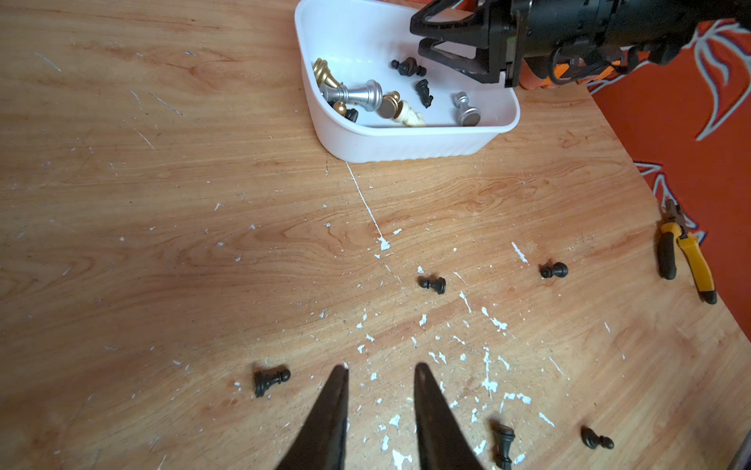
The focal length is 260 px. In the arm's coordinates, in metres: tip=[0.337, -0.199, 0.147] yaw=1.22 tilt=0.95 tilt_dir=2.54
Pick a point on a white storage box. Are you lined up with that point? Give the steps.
White storage box: pixel (356, 33)
Where the gripper would land, going straight down: (325, 366)
Gap right in the picture ≈ -0.001 m
Gap up in the picture ≈ 0.325 m
Picture right, in the arm's axes = (cos(yaw), sin(yaw)) = (cos(1.22), sin(1.22)) = (0.344, 0.939)
Picture up, in the arm's axes = (-sin(yaw), cos(yaw)) = (-0.939, 0.344)
Move = gap right × picture right + gap up × picture up = -0.001 × (0.344, 0.939) + 0.325 × (-0.939, 0.344) = (-0.306, 0.111) m
Goal = tip + move = (0.337, -0.199) + (-0.306, 0.111) = (0.031, -0.088) m
Length of the move = √((-0.306)² + 0.111²) = 0.326 m
Lined up (within 0.02 m)? 0.326 ≥ 0.02, so no
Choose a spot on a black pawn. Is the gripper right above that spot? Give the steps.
Black pawn: pixel (593, 441)
Where the gripper would land, going straight down: (325, 366)
Gap right in the picture ≈ 0.260 m
Gap up in the picture ≈ -0.061 m
Picture right, in the arm's axes = (cos(yaw), sin(yaw)) = (cos(1.22), sin(1.22)) = (0.344, 0.939)
Picture up, in the arm's axes = (-sin(yaw), cos(yaw)) = (-0.939, 0.344)
Move = gap right × picture right + gap up × picture up = 0.260 × (0.344, 0.939) + (-0.061) × (-0.939, 0.344) = (0.147, 0.223) m
Goal = tip + move = (0.337, -0.199) + (0.147, 0.223) = (0.484, 0.024) m
Length of the move = √(0.147² + 0.223²) = 0.267 m
Lined up (within 0.02 m)? 0.267 ≥ 0.02, so no
